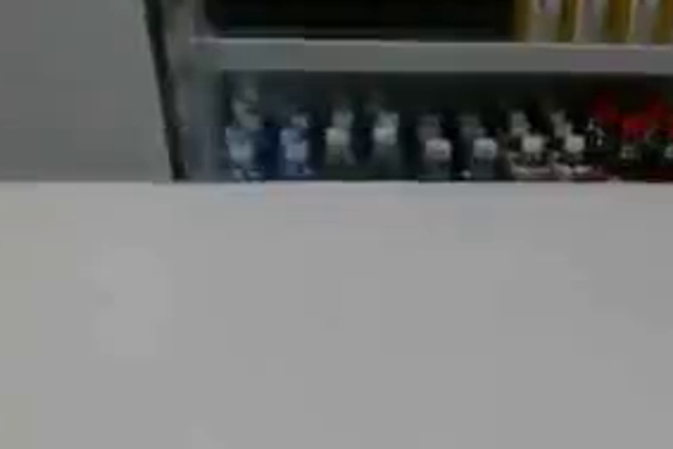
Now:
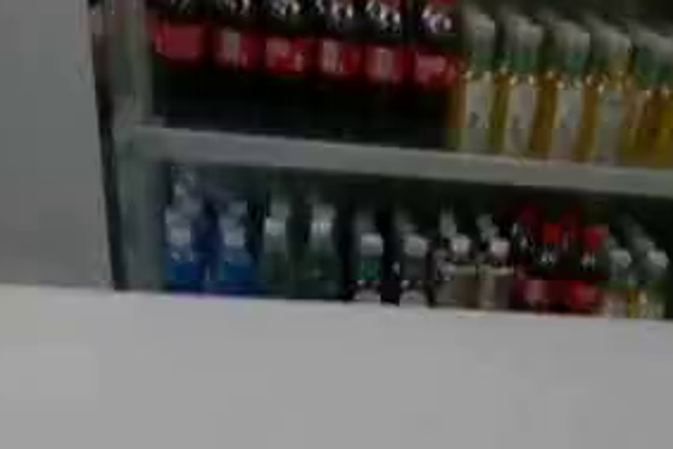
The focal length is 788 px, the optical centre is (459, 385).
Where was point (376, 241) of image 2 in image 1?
[443, 145]
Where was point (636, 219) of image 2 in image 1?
out of view
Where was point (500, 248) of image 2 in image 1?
[575, 145]
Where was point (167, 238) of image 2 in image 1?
[228, 156]
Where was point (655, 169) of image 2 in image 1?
out of view
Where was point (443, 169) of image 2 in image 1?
[512, 62]
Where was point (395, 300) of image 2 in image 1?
hidden
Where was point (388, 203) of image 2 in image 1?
[454, 105]
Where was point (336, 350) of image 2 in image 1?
[406, 231]
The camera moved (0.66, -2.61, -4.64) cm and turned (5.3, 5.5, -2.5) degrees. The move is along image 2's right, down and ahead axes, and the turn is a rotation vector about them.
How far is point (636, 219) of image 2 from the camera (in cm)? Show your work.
In image 1: out of view, so can't triangulate
Depth by eye ≈ 147.3 cm
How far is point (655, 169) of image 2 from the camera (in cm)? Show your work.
In image 1: out of view, so can't triangulate
Depth by eye ≈ 126.8 cm
